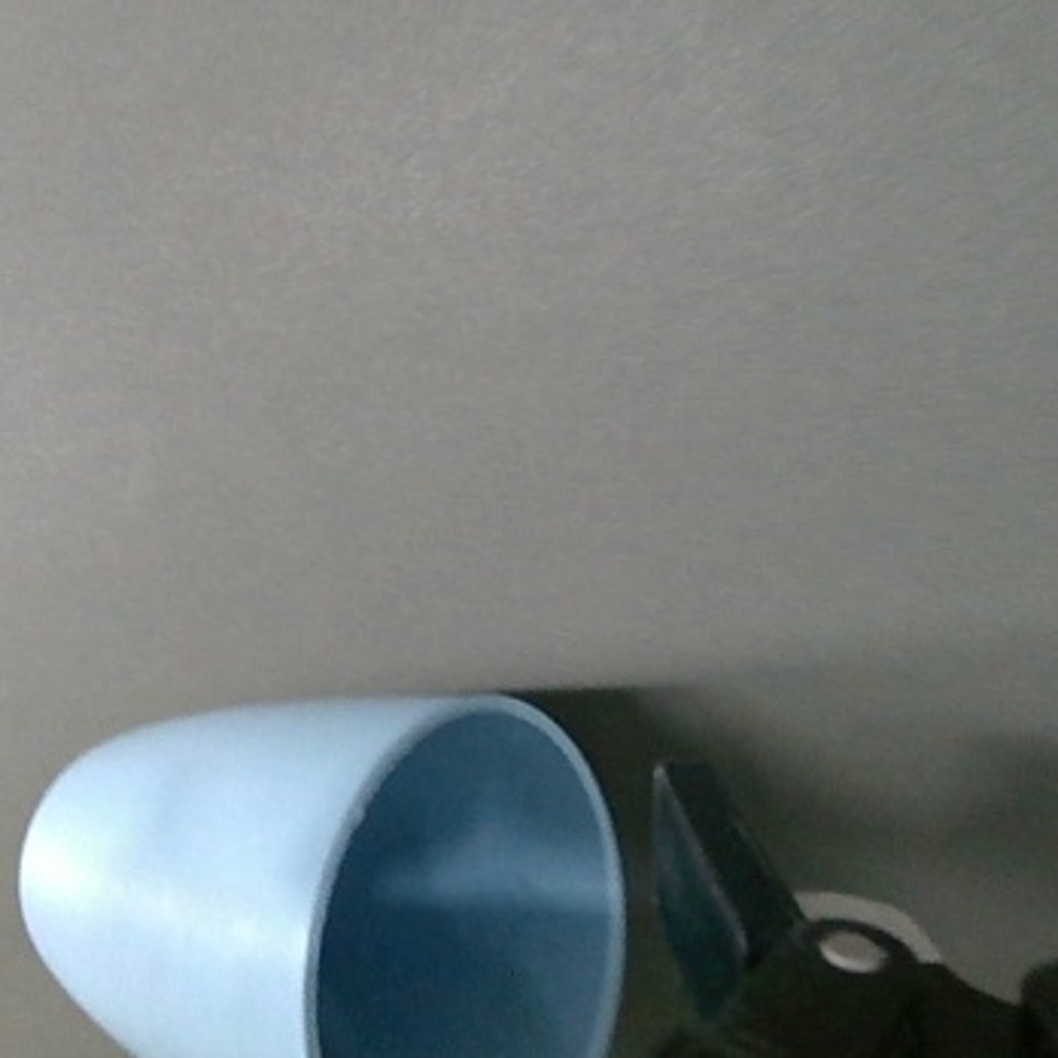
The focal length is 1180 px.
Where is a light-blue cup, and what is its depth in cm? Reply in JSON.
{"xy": [354, 901], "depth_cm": 24.8}
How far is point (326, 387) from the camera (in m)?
0.250
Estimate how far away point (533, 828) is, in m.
0.222
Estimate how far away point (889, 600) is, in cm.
18.3
